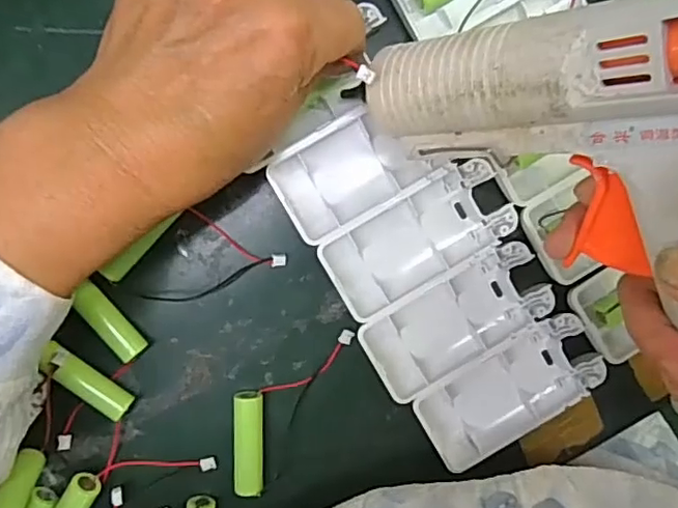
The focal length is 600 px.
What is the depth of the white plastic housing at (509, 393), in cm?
30.7
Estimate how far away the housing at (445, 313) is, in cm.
30.3
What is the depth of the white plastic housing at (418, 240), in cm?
29.9
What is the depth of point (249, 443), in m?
0.298
